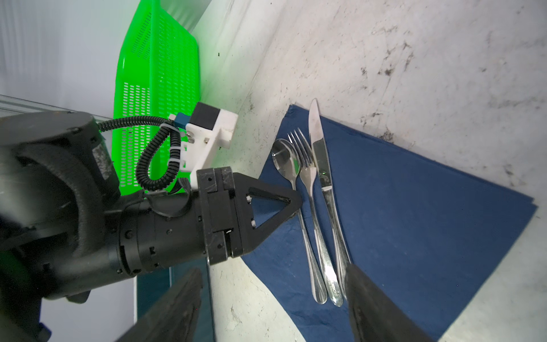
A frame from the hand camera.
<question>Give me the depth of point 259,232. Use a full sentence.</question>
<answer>The depth at point 259,232 is 16.9 centimetres.</answer>
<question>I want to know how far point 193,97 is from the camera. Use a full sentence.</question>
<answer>The camera is separated from point 193,97 by 36.4 centimetres.</answer>
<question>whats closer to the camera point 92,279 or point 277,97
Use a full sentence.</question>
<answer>Of point 92,279 and point 277,97, nearest the camera position is point 92,279.</answer>
